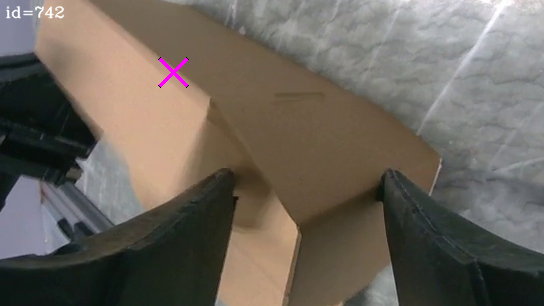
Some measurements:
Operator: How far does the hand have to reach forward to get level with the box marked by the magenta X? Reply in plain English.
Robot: Around 0.036 metres to go.
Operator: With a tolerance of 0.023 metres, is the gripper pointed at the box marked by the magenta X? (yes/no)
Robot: no
